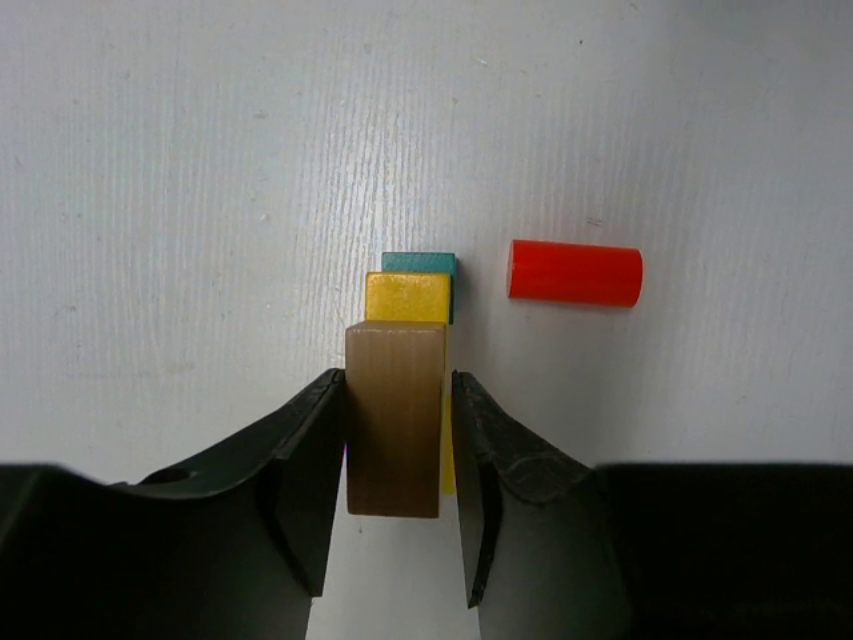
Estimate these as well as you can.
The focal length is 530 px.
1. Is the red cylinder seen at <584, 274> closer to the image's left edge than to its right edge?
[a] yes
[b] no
[b]
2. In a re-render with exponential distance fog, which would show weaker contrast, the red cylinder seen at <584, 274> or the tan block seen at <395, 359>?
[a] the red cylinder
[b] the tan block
[a]
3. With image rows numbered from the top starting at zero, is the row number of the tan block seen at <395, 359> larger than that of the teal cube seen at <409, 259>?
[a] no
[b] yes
[b]
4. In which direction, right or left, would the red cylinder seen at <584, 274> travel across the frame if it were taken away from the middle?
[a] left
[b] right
[b]
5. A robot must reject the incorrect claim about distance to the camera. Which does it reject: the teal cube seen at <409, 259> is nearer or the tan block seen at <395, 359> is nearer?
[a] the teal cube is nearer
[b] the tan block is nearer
[a]
